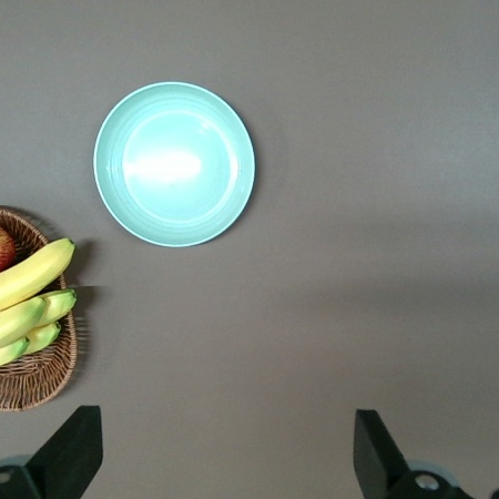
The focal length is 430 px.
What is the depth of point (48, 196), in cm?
56.0
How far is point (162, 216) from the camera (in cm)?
55.5
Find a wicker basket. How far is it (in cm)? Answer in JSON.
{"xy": [24, 383], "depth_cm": 59.7}
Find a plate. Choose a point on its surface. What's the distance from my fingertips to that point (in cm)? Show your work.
Where the fingertips would meet: pixel (229, 433), depth ≈ 16.4 cm
Plate: pixel (172, 160), depth ≈ 54.4 cm
Forward = object depth - fingertip depth = 54.4 - 16.4 = 38.0 cm
Right of the fingertips ≈ -9.6 cm
Down from the fingertips ≈ -20.3 cm
Straight-line distance = √(forward² + right² + down²) = √(38.0² + (-9.6)² + (-20.3)²) = 44.1 cm
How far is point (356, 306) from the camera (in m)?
0.58
